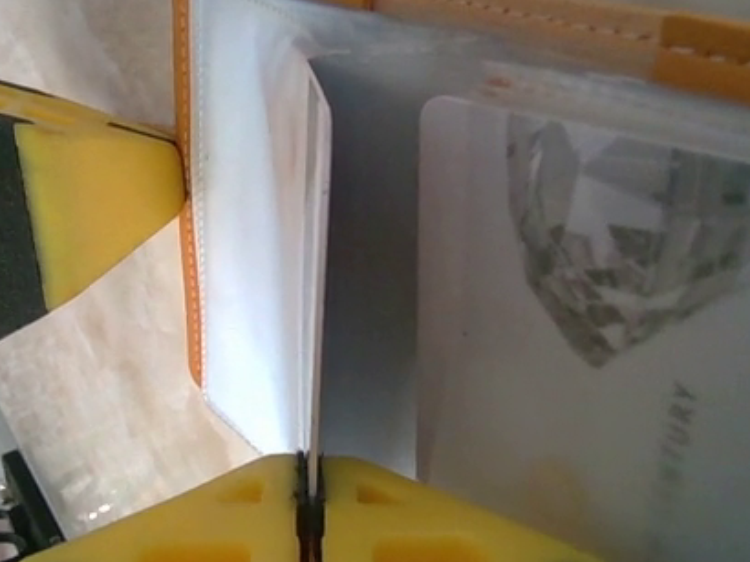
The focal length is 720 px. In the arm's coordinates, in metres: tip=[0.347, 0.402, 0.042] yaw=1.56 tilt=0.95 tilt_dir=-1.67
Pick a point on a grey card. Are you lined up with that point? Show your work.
Grey card: pixel (604, 323)
Going straight down, the gripper lands at: (413, 439)
Offset right in the picture ≈ 0.026 m
Offset up in the picture ≈ 0.031 m
Picture right, in the arm's axes = (cos(yaw), sin(yaw)) = (cos(1.56), sin(1.56)) = (0.011, 1.000)
Picture up, in the arm's axes = (-sin(yaw), cos(yaw)) = (-1.000, 0.011)
Move = offset right * picture right + offset up * picture up = 0.026 * (0.011, 1.000) + 0.031 * (-1.000, 0.011) = (-0.031, 0.026) m
New position = tip + move = (0.347, 0.402) + (-0.031, 0.026) = (0.316, 0.428) m
Distance to move = sqrt((-0.031)^2 + 0.026^2) = 0.040 m
Lined up (within 0.02 m)? 0.040 >= 0.02, so no
